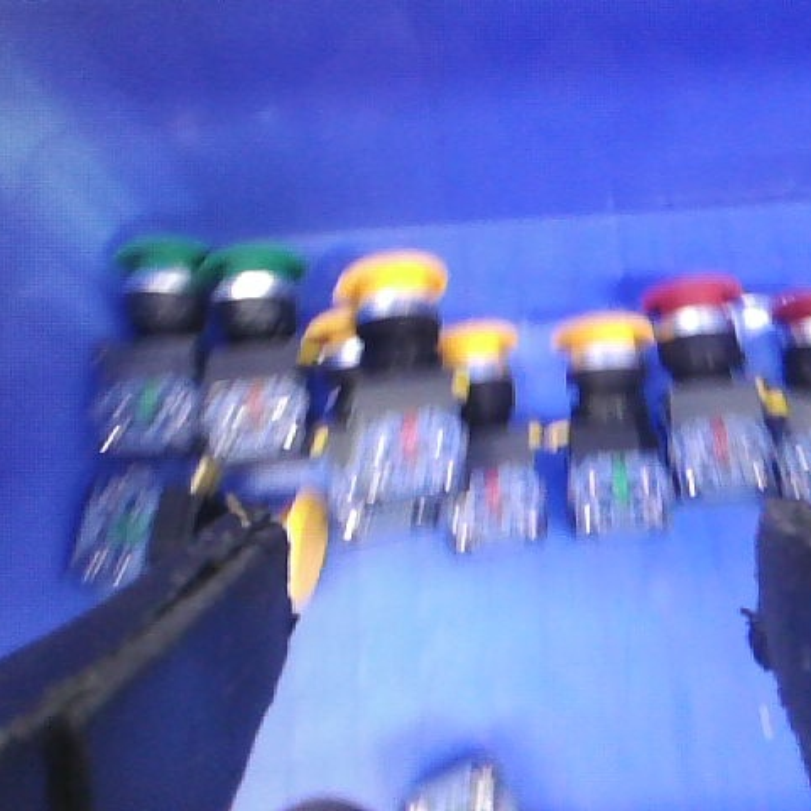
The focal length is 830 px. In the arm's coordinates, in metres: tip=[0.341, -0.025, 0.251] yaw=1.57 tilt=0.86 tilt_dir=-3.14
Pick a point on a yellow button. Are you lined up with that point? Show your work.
Yellow button: at (408, 271)
Going straight down, the gripper lands at: (491, 739)
Offset right in the image: about -0.032 m
Offset up in the image: about 0.132 m
Image right, in the arm's axes = (cos(yaw), sin(yaw)) = (cos(1.57), sin(1.57)) = (0.001, 1.000)
Image up, in the arm's axes = (-sin(yaw), cos(yaw)) = (-1.000, 0.001)
Move = offset right * image right + offset up * image up = -0.032 * (0.001, 1.000) + 0.132 * (-1.000, 0.001) = (-0.132, -0.032) m
Target = tip + move = (0.341, -0.025) + (-0.132, -0.032) = (0.209, -0.057) m
Length of the move = sqrt((-0.132)^2 + (-0.032)^2) = 0.136 m
Lined up (within 0.02 m)? 0.136 >= 0.02, so no
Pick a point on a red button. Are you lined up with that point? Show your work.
Red button: at (708, 288)
Going straight down, the gripper lands at: (491, 739)
Offset right in the image: about 0.072 m
Offset up in the image: about 0.142 m
Image right, in the arm's axes = (cos(yaw), sin(yaw)) = (cos(1.57), sin(1.57)) = (0.001, 1.000)
Image up, in the arm's axes = (-sin(yaw), cos(yaw)) = (-1.000, 0.001)
Move = offset right * image right + offset up * image up = 0.072 * (0.001, 1.000) + 0.142 * (-1.000, 0.001) = (-0.142, 0.072) m
Target = tip + move = (0.341, -0.025) + (-0.142, 0.072) = (0.199, 0.047) m
Length of the move = sqrt((-0.142)^2 + 0.072^2) = 0.159 m
Lined up (within 0.02 m)? 0.159 >= 0.02, so no
